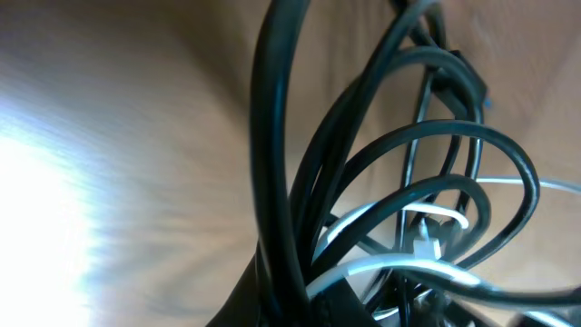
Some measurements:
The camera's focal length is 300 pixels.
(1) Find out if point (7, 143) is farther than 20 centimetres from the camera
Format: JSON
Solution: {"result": false}
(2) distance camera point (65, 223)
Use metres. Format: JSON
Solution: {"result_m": 0.133}
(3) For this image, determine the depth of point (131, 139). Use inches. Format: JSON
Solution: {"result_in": 5.4}
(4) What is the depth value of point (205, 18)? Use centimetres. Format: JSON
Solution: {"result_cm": 13.5}
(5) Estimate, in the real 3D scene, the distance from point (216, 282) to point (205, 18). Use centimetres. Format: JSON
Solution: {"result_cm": 17.4}
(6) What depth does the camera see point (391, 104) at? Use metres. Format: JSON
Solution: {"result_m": 0.260}
